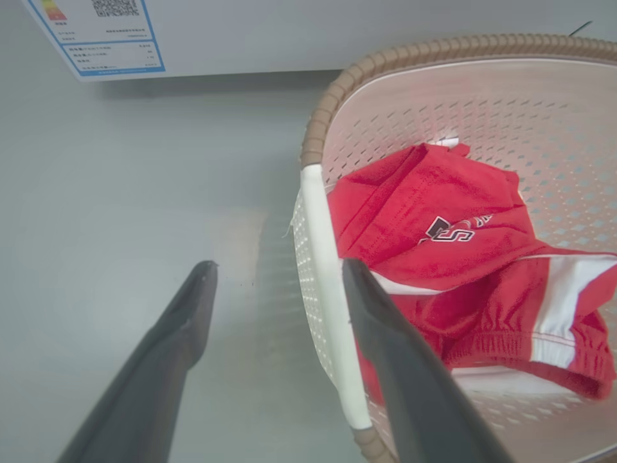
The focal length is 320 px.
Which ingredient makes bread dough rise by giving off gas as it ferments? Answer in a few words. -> Yeast
Depth reading at the blue-edged label at (x=99, y=32)? -> 211 mm
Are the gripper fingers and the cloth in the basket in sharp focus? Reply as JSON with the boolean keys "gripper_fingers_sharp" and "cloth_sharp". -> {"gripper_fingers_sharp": false, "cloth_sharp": true}
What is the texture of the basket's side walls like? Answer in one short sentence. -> The walls are covered in many small holes.
Which one is farther, camera-wise: the surface at (x=279, y=107) or the white appliance at (x=260, y=26)? -> The surface at (x=279, y=107)
how far away is the surface at (x=265, y=64) from the camera in this shot -> 281 mm
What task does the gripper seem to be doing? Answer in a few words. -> Handling a laundry basket
